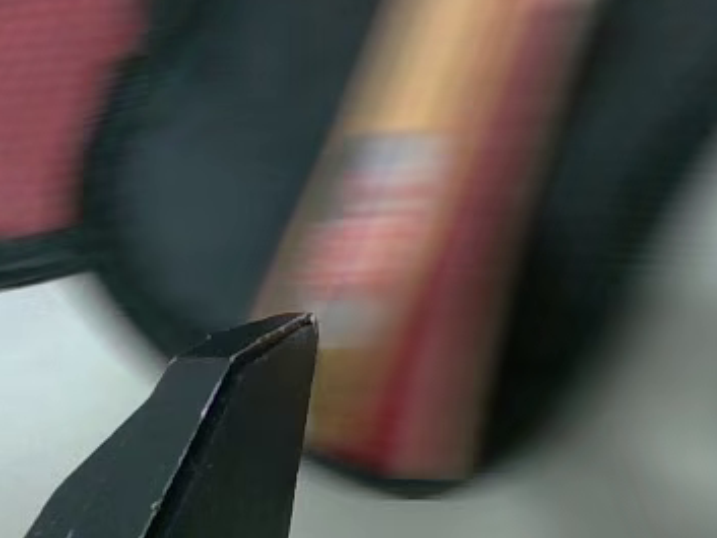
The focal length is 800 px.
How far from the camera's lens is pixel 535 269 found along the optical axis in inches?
5.12

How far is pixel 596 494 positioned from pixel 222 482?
68 millimetres

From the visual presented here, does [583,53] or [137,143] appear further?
[137,143]

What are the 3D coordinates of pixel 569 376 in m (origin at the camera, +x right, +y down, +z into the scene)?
(0.034, 0.017, 0.125)

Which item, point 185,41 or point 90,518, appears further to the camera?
point 185,41

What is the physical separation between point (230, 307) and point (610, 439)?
75 millimetres

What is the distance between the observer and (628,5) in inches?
5.11

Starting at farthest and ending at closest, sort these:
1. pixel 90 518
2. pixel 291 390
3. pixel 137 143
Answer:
pixel 137 143 > pixel 291 390 > pixel 90 518

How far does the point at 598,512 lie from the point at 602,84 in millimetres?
69

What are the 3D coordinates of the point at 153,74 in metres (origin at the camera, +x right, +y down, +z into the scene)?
(-0.045, -0.044, 0.186)

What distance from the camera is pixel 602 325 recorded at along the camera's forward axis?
12.4cm

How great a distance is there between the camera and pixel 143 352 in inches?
6.65

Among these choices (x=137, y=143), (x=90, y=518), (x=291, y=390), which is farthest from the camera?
(x=137, y=143)

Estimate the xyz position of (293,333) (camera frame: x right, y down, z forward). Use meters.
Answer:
(-0.007, 0.008, 0.098)

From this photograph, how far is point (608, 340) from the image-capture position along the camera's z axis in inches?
4.86

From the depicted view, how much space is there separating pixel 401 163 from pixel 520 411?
1.76 inches

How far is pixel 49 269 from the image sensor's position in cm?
18.8

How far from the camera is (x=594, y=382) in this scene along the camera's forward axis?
0.123m

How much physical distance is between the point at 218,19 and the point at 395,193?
76 mm

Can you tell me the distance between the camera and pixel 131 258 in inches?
6.91

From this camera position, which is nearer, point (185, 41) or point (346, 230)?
point (346, 230)

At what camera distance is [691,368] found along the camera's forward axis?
0.380 ft
